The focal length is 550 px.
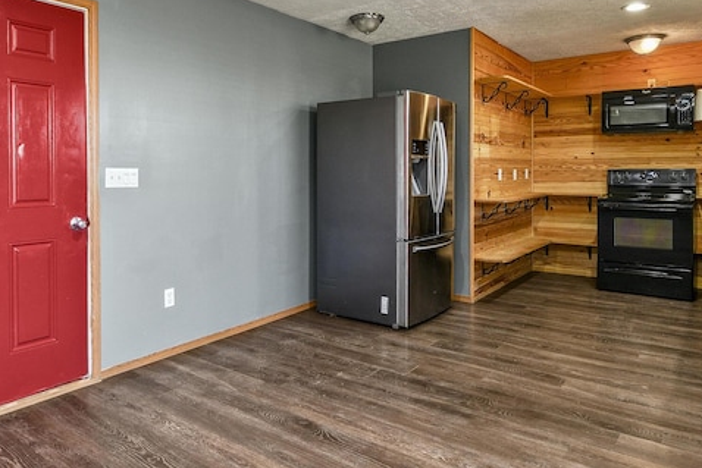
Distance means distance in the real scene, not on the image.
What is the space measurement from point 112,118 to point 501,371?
2.66 meters

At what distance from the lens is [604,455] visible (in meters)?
2.35

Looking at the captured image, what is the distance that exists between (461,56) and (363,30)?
974 mm

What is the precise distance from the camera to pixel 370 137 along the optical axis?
4.10m

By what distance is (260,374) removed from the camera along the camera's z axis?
10.3ft

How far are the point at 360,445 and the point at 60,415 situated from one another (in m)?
1.44

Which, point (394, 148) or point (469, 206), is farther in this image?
point (469, 206)

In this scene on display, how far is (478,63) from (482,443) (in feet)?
11.3

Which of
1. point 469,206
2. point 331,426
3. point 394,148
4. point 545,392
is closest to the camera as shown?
point 331,426

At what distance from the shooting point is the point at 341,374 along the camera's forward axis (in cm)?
319

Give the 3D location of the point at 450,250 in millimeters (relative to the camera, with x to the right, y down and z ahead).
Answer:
(812, 133, 4625)

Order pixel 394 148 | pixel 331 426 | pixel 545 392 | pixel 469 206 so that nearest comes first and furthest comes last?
pixel 331 426, pixel 545 392, pixel 394 148, pixel 469 206

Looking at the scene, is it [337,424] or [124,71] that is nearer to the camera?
[337,424]

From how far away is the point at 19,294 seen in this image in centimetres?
264

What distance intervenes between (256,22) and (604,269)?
3.94 metres

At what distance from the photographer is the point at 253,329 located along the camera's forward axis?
160 inches

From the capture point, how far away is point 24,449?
224 centimetres

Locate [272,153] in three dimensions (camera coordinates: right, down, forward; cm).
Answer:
(-61, -62, 419)

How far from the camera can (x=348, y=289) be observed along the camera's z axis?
170 inches

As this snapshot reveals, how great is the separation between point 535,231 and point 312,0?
3.93 m

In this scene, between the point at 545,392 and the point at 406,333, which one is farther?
the point at 406,333

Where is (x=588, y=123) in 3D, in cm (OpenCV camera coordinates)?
(254, -119, 612)

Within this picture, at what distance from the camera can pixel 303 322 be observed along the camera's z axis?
14.0 ft
